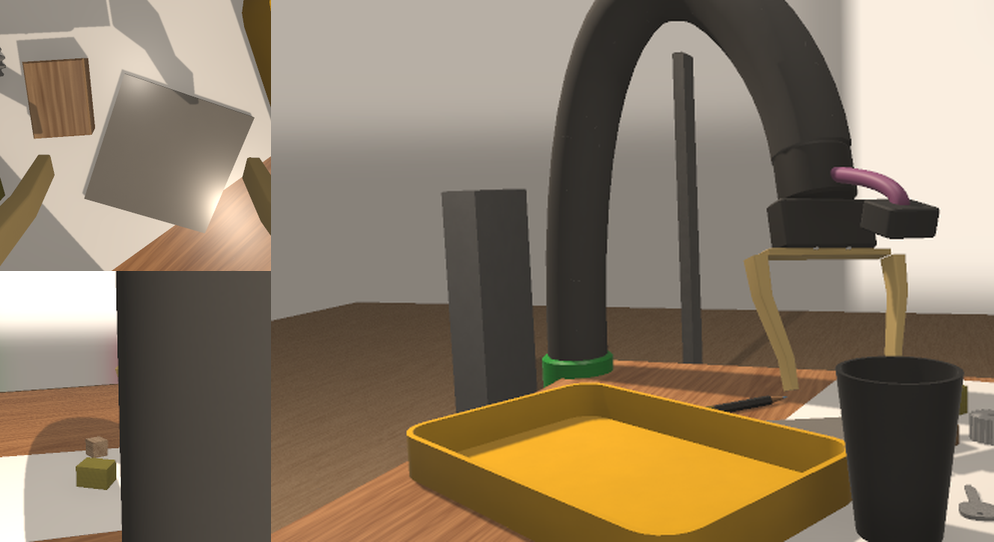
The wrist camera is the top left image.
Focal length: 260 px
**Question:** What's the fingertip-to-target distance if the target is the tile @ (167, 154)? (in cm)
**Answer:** 4.9

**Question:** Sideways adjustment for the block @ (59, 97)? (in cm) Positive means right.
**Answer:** -5.4

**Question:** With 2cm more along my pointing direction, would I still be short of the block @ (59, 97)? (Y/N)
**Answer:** Y

